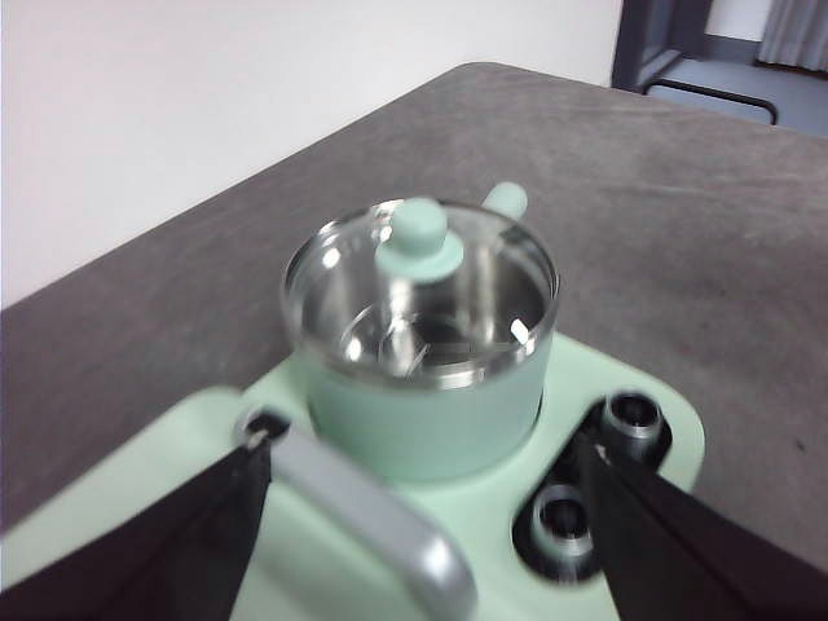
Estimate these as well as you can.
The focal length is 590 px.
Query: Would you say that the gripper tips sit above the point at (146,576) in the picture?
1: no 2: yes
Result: 2
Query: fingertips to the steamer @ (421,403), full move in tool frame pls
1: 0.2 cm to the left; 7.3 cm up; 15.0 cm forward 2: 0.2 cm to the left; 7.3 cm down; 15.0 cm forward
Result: 2
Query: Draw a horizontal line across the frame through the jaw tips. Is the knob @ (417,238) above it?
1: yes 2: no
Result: 1
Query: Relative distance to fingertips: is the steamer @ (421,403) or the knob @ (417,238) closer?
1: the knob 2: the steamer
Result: 2
